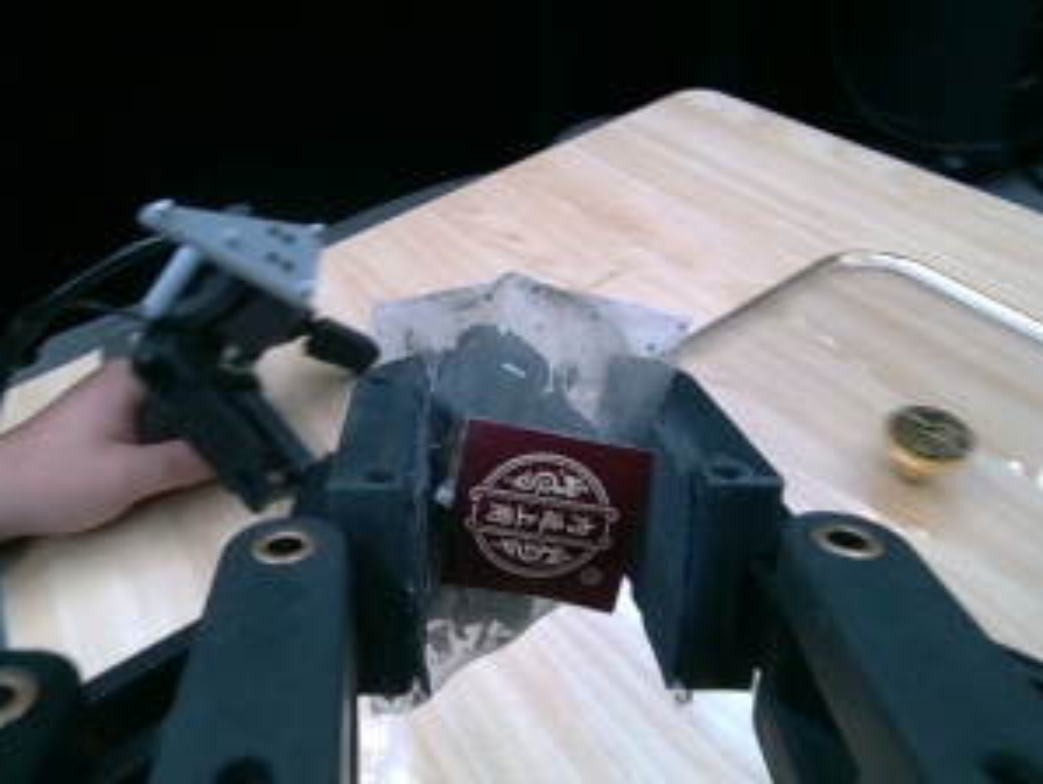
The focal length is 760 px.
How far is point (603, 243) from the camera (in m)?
0.50
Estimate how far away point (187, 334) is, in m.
0.32
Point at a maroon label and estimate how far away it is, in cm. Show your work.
Location: (551, 491)
Endpoints: (457, 499), (636, 531)
Span in the image = √((636 − 457)² + (531 − 499)²) = 182 px
Real span ≈ 2.1 cm
Distance = focal length × real span ÷ span in the image = 760 × 2.1 ÷ 182 = 8.8 cm
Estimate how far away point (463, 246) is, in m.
0.52
